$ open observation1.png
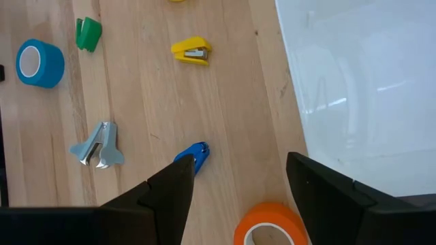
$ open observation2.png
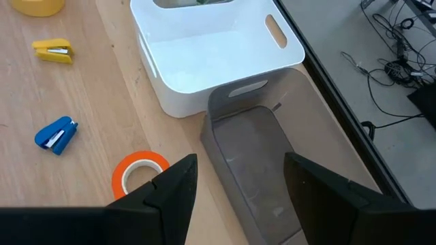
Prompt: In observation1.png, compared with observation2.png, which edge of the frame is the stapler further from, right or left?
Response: left

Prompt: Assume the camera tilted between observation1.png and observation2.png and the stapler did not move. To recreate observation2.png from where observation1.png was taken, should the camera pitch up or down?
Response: up

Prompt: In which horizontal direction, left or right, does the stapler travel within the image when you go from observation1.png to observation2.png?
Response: left

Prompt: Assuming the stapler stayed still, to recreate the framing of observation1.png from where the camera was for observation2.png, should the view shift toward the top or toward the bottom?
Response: toward the bottom

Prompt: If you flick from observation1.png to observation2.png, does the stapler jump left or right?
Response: left

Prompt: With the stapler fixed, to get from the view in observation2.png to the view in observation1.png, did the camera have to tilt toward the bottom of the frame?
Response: yes

